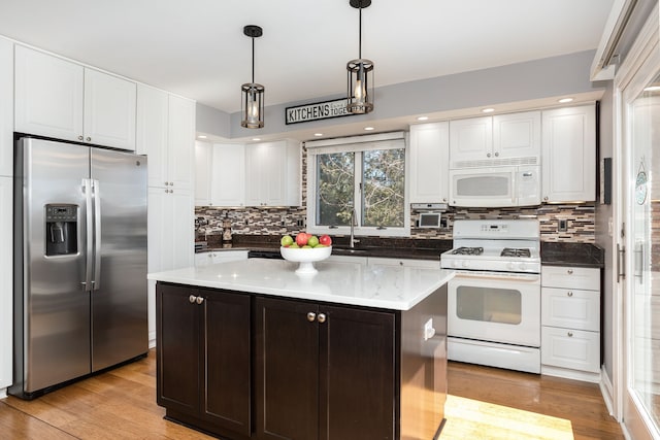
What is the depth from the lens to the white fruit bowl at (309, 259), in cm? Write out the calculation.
Edge pixels: (280, 253), (331, 252)
Real size parallel to the image plane ≈ 29.4 cm
Apparent size = √((331 - 280)² + (253 - 252)²) = 51 px
Focal length ≈ 400 px
Depth = focal length × real size / apparent size = 400 × 29.4 / 51 = 230.6 cm
